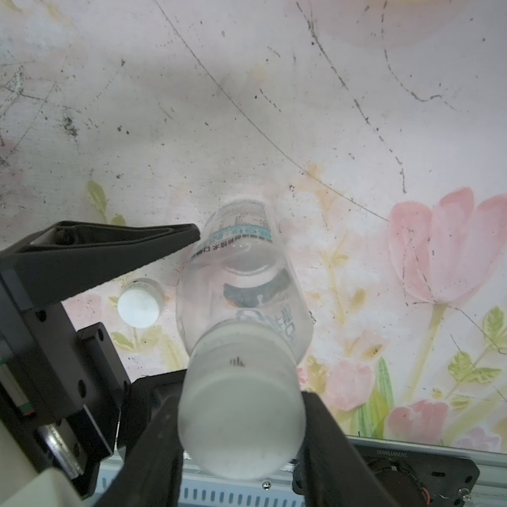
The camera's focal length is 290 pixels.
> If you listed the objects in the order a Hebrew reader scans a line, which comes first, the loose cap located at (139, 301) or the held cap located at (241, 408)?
the held cap
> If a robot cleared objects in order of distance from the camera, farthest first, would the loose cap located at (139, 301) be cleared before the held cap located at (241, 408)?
yes
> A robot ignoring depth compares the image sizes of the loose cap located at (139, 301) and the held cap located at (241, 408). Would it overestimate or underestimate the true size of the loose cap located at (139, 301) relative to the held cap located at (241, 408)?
underestimate
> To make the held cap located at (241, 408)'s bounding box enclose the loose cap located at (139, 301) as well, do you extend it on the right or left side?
left
